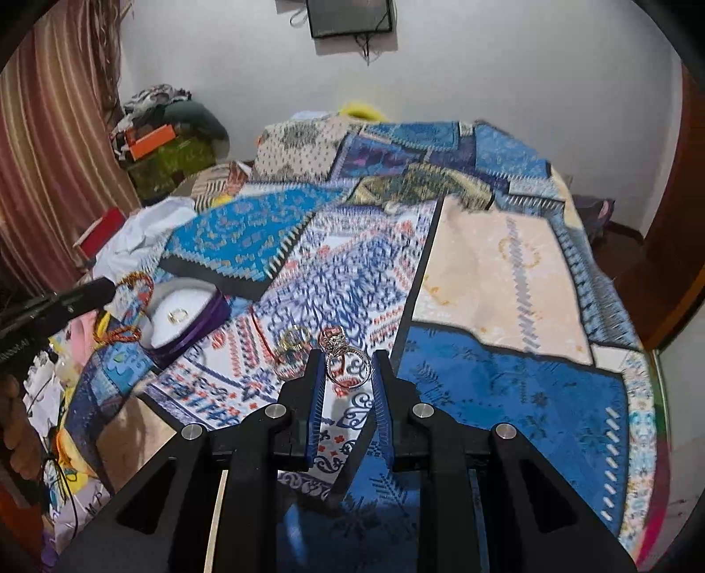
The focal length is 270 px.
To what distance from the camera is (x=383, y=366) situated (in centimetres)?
10.5

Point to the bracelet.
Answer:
(127,310)

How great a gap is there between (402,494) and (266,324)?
152 mm

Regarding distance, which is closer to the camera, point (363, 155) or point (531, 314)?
point (531, 314)

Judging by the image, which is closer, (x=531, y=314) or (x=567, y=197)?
(x=531, y=314)

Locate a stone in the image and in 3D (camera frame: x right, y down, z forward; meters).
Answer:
(346,360), at (-0.004, 0.048, 0.173)

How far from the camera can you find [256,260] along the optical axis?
12.51 inches

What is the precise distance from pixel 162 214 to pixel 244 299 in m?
0.84

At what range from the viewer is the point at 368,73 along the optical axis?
1.09 metres

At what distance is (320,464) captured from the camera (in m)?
0.11

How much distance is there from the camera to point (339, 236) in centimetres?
32.6

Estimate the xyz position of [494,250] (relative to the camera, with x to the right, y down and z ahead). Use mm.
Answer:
(157, -41, 273)

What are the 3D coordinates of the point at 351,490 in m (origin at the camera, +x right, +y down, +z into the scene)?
(0.000, 0.091, 0.098)

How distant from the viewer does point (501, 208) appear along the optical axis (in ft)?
1.26

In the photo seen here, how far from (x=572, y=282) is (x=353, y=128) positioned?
0.63m

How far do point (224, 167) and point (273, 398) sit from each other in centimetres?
112.0

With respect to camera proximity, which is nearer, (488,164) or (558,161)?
(488,164)

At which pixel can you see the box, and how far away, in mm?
[193, 327], 215 mm

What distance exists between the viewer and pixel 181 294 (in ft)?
0.85

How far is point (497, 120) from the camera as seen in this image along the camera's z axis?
109.5 centimetres
